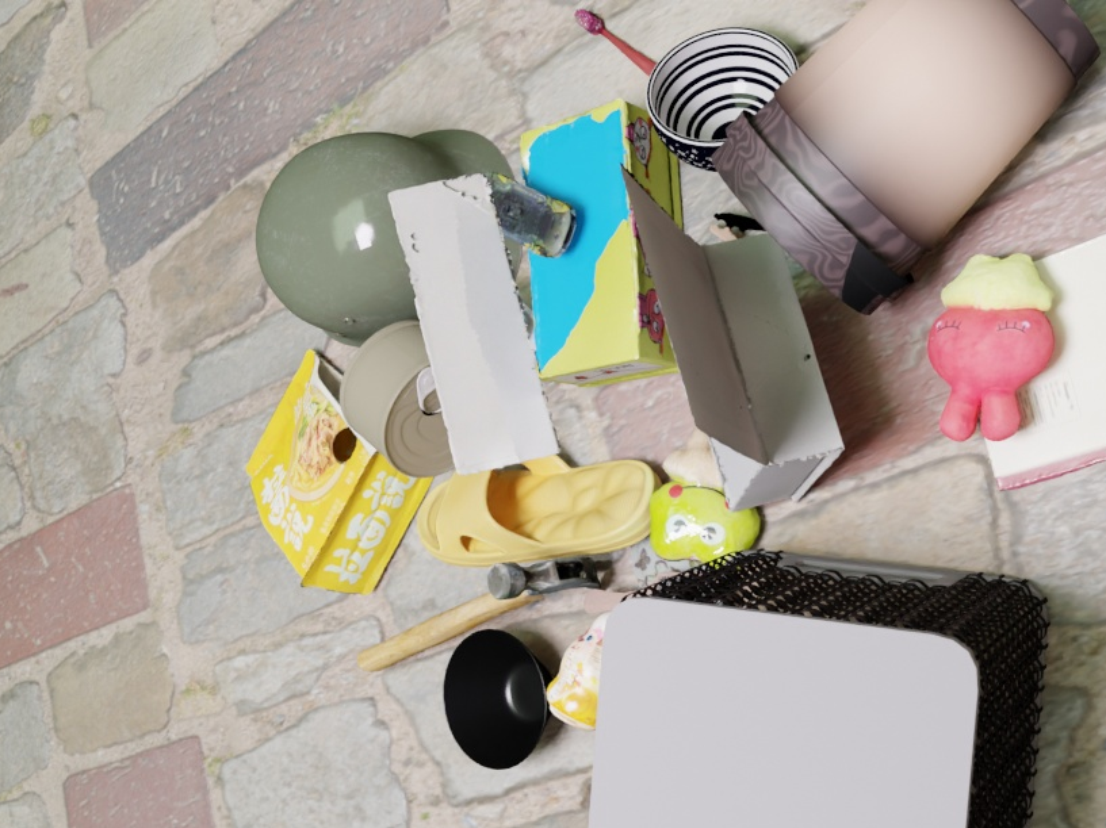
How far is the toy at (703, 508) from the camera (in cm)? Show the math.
Edge pixels: (705, 441), (705, 562)
True span across the line of sight ≈ 9.8 cm
Apparent span = 562 − 441 = 121 px
Focal length ≈ 1240 px
Distance from the camera = focal length × true span / apparent span = 1240 × 9.8 / 121 = 100.4 cm
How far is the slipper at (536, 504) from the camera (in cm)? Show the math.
Edge pixels: (416, 516), (655, 489)
True span across the line of sight ≈ 20.8 cm
Apparent span = √((655 − 416)² + (516 − 489)²) = 241 px
Distance from the camera = focal length × true span / apparent span = 1240 × 20.8 / 241 = 107.0 cm
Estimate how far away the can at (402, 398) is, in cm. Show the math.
Edge pixels: (386, 326), (431, 477)
True span across the line of sight ≈ 14.4 cm
Apparent span = √((431 − 386)² + (477 − 326)²) = 158 px
Distance from the camera = focal length × true span / apparent span = 1240 × 14.4 / 158 = 113.0 cm
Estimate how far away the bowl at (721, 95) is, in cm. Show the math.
Edge pixels: (769, 33), (671, 151)
True span across the line of sight ≈ 12.1 cm
Apparent span = √((769 − 671)² + (151 − 33)²) = 153 px
Distance from the camera = focal length × true span / apparent span = 1240 × 12.1 / 153 = 98.1 cm
